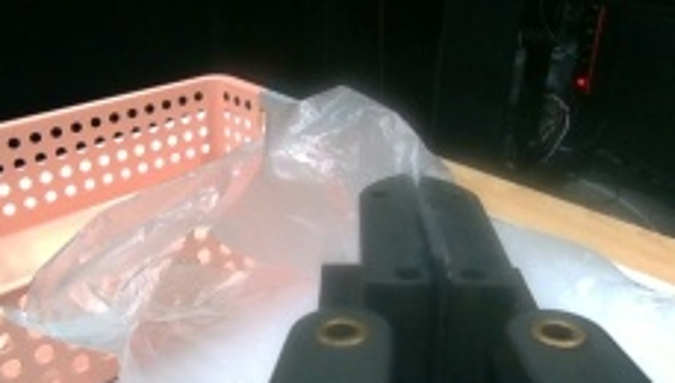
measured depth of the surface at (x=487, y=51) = 64 in.
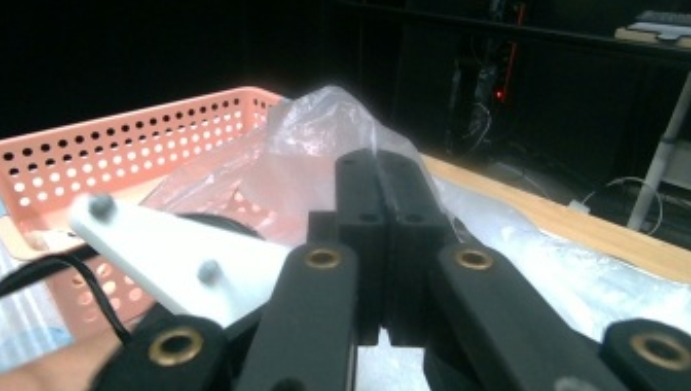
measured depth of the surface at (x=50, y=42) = 39 in.
